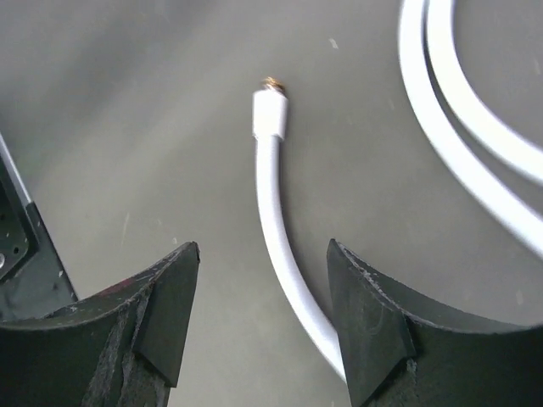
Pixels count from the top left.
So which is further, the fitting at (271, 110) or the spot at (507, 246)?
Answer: fitting at (271, 110)
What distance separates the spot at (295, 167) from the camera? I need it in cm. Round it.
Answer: 23
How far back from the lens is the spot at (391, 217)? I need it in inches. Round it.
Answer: 8
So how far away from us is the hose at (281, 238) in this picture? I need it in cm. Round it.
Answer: 21
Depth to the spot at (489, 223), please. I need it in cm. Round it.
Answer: 18
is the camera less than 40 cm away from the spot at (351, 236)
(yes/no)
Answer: Yes.
